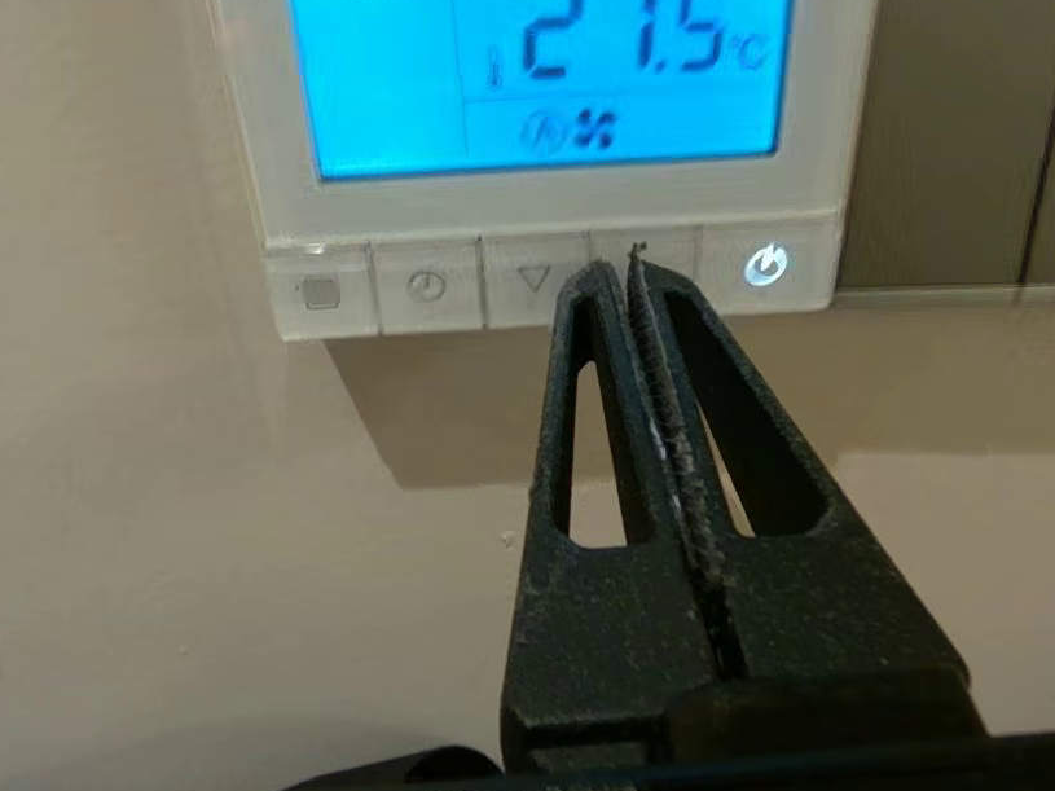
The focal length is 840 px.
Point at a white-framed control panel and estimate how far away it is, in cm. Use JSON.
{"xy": [851, 64], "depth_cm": 10.6}
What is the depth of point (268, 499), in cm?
16.2
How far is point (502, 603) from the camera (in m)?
0.177
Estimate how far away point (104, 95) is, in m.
0.124
